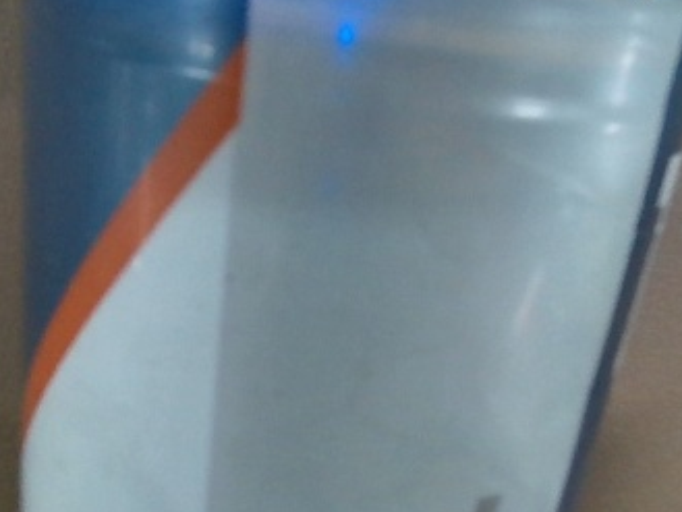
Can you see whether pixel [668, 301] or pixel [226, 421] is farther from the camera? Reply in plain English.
It would be pixel [668, 301].

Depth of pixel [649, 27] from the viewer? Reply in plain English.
It's roughly 0.103 metres from the lens.

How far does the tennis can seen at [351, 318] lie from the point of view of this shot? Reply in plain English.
It's roughly 0.094 metres from the lens.

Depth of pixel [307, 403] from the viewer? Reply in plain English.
It's about 0.096 metres away.

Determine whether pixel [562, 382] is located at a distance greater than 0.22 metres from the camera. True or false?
false

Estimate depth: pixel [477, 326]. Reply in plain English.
Roughly 0.099 metres from the viewpoint.

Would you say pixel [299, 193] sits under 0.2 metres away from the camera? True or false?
true

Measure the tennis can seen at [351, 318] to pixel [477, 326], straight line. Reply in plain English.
roughly 0.016 metres

